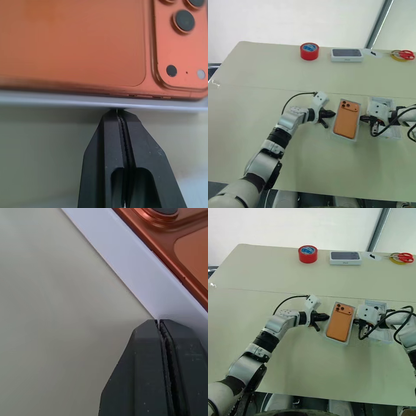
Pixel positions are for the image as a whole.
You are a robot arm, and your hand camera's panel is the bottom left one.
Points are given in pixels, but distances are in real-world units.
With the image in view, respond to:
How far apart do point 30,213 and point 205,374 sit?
0.098 meters

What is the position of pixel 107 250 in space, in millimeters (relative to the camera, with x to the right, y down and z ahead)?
(2, -23, 109)

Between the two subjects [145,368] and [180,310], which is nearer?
[145,368]

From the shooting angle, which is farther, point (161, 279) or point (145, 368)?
point (161, 279)

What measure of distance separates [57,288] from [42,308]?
0.41 inches

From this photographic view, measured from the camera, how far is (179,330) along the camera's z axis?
7.8cm

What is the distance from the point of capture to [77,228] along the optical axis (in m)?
0.125

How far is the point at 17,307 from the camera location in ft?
0.319

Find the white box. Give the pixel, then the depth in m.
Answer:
[116, 244], 0.104 m

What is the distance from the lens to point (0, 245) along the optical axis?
0.110 m

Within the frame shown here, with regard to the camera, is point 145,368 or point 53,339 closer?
point 145,368

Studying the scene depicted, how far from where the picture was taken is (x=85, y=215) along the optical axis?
0.111m

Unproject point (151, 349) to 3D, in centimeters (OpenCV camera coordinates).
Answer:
(1.2, 0.9, 7.0)

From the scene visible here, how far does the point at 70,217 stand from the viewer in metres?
0.119

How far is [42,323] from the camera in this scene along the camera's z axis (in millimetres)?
96

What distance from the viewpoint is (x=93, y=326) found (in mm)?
101

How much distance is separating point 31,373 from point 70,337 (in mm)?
17

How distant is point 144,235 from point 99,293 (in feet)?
0.088
